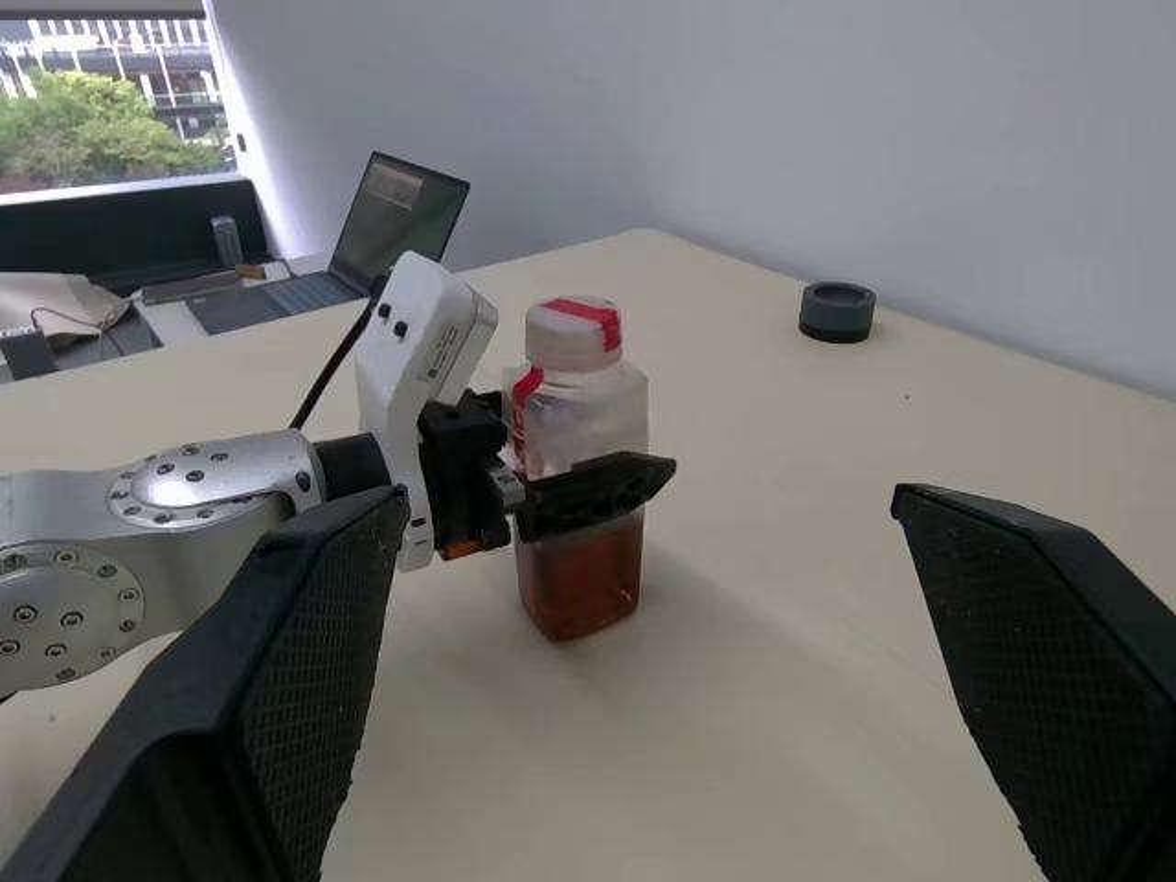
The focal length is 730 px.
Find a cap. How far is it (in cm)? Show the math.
Position in the image: (574, 331)
Endpoints: (526, 335), (620, 335)
Size in the image = 620 − 526 = 94 px
True size ≈ 3.7 cm
Distance from the camera = focal length × true size ÷ size in the image = 730 × 3.7 ÷ 94 = 28.7 cm
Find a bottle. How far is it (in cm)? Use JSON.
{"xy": [577, 399], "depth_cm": 28.6}
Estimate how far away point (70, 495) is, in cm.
23.0
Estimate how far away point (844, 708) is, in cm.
31.4
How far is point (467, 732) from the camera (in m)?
0.307
